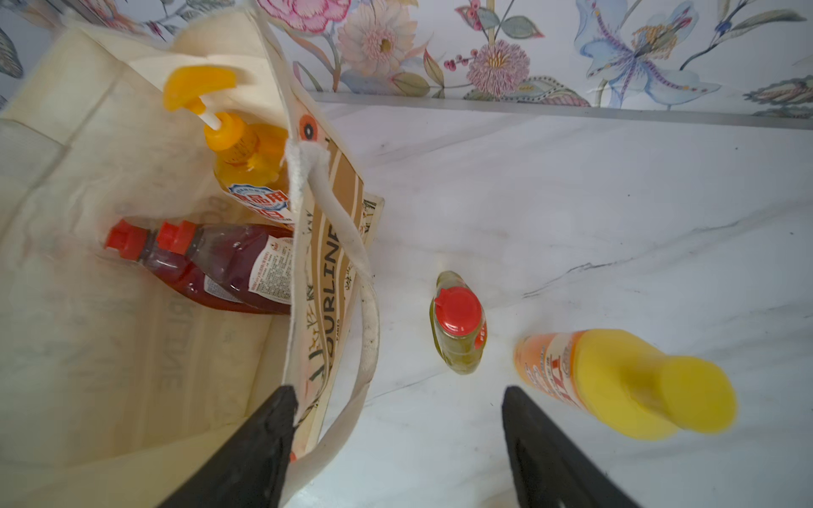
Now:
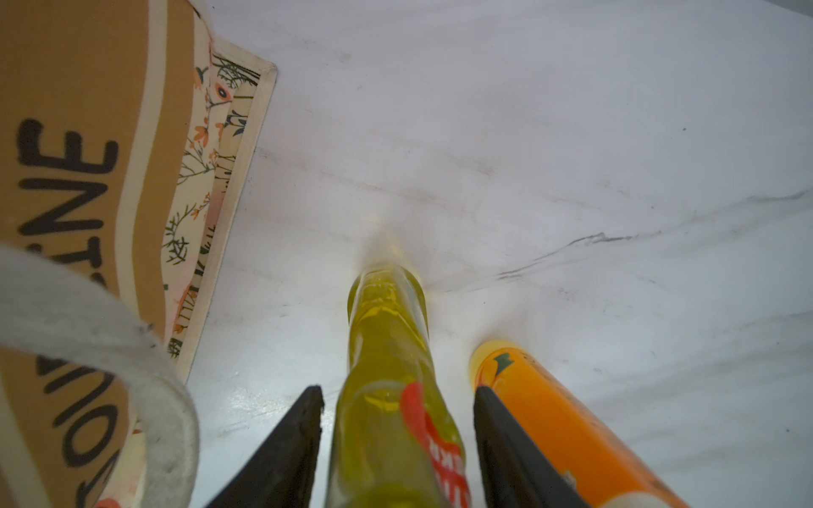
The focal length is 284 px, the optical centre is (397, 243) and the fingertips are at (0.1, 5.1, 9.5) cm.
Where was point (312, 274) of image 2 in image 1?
[405, 302]
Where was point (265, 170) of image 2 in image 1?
[379, 248]
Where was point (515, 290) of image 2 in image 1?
[536, 304]
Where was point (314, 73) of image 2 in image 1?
[402, 199]
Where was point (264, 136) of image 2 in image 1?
[378, 231]
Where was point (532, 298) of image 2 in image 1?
[549, 308]
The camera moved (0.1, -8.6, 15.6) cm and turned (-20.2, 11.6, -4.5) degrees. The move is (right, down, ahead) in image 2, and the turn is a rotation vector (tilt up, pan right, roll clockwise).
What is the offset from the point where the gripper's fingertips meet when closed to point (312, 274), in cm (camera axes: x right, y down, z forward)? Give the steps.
Match in image 1: (405, 302)
Lens distortion: small
Without the rotation = (405, 302) rotated by (20.2, -11.6, 4.5) degrees = (346, 199)
Shift in y = 199 − 274 = -75 px
Pixels from centre = 199 − 243 = -44 px
Depth = (focal length × move down − pixels from centre × move ahead) / shift = (284 × (-8.6) − (-44) × 15.6) / (-75) = (-2442.4 − (-686.4)) / (-75) = -1756 / (-75) = 23.4 cm
Right of the camera ≈ -7.0 cm
Down from the camera ≈ 2.3 cm
From the fingertips = (right, down, depth) − fingertips = (-7.0, 2.3, 23.4) − (0.1, 5.1, 9.5) = (-7.1, -2.8, 13.9) cm
Would closing now pinch that exact spot? no
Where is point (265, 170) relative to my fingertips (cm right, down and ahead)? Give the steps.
Match in image 1: (379, 248)
Lens distortion: small
Without the rotation = (379, 248) rotated by (20.2, -11.6, 4.5) degrees = (320, 138)
Shift in x = 320 − 265 = 55 px
Pixels from centre = 320 − 397 = -77 px
Depth = (focal length × move right − pixels from centre × move ahead) / shift = (284 × 0.1 − (-77) × 15.6) / 55 = (28.4 − (-1201.2)) / 55 = 1229.6 / 55 = 22.4 cm
Right of the camera ≈ -10.3 cm
Down from the camera ≈ -5.3 cm
From the fingertips = (right, down, depth) − fingertips = (-10.3, -5.3, 22.4) − (0.1, 5.1, 9.5) = (-10.4, -10.4, 12.9) cm
Would closing now pinch that exact spot? no
